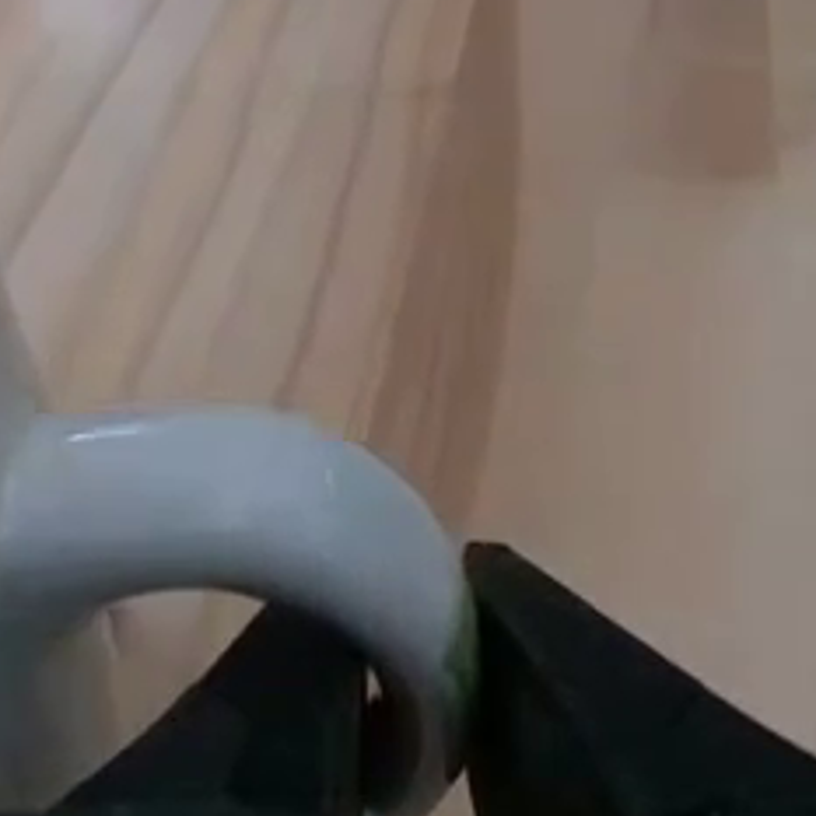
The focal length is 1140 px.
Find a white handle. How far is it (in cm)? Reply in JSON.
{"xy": [211, 499], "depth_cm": 7.8}
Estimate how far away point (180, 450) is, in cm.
8.0
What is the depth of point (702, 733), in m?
0.068
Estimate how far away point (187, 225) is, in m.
0.325
